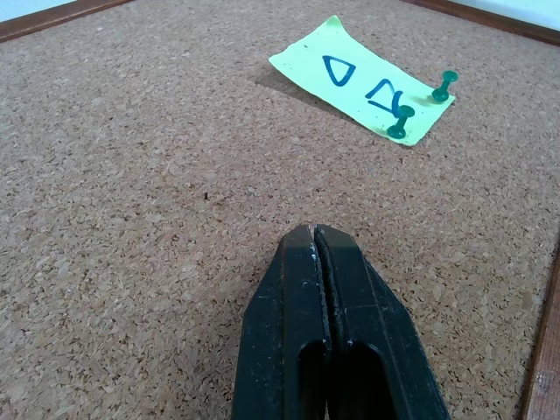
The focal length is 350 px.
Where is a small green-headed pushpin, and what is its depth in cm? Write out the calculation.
Position in the image: (440, 94)
Opposite edges: (437, 100), (452, 71)
Apparent size = √((452 − 437)² + (100 − 71)²) = 33 px
Real size ≈ 1.5 cm
Distance = focal length × real size / apparent size = 350 × 1.5 / 33 = 15.9 cm
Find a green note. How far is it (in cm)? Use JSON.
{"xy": [327, 63], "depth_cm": 17.7}
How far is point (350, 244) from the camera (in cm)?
8.9
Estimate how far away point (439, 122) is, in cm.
15.8
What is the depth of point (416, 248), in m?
0.114
